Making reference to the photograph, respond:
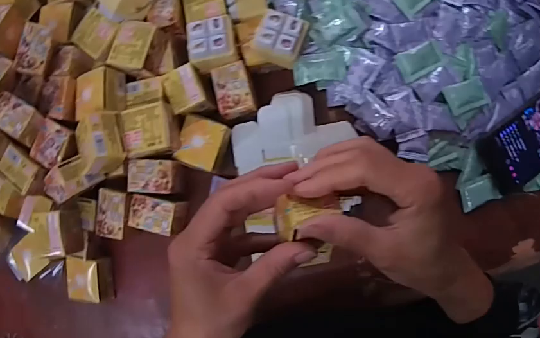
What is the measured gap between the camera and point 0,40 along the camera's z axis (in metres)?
0.314

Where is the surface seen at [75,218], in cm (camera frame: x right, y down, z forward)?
(-20.9, 5.3, 38.4)

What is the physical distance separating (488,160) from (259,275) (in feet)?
0.944

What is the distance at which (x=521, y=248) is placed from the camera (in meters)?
0.383

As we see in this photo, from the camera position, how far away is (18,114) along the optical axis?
324 millimetres

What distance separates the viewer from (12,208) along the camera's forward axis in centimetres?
38.2

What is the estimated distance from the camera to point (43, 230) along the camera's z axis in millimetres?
344

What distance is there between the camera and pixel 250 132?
0.405 metres

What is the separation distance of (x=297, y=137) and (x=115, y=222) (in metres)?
0.209

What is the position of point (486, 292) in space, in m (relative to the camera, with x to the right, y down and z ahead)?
(0.172, 0.099, 0.270)

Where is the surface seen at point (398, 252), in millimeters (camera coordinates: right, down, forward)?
(84, 55, 243)

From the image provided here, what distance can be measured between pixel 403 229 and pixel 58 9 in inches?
16.35

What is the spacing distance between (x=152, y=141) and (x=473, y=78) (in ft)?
1.124

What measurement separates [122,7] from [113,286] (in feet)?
1.040

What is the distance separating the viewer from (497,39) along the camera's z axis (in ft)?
1.218

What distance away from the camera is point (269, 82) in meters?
0.422

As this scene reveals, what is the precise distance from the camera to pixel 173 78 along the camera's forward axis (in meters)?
0.387

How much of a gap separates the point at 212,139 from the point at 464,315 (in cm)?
28.7
